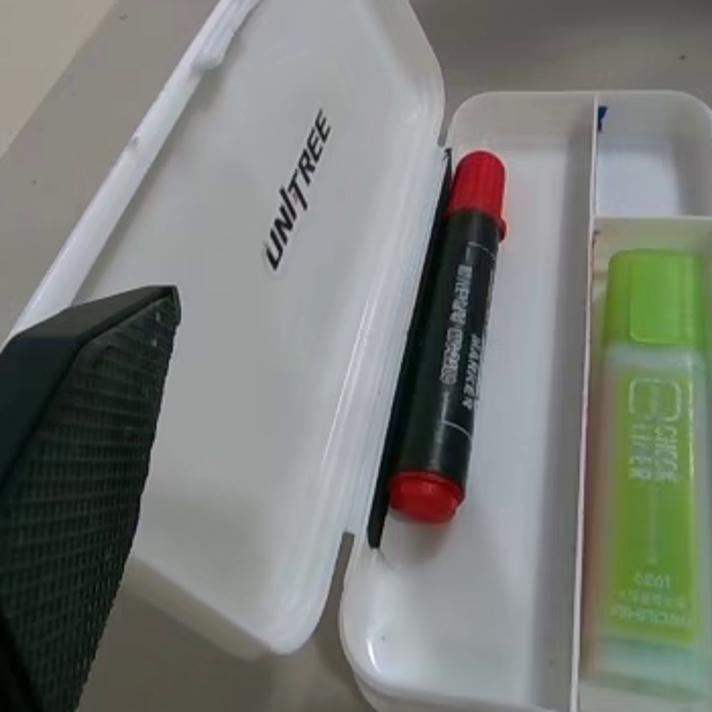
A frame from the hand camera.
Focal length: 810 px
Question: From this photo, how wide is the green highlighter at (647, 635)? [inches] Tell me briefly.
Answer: Width-wise, the green highlighter at (647, 635) comes in at 1.0 inches.

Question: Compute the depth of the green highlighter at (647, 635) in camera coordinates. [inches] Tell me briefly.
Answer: Looking through the camera, the green highlighter at (647, 635) is about 6.0 inches away.

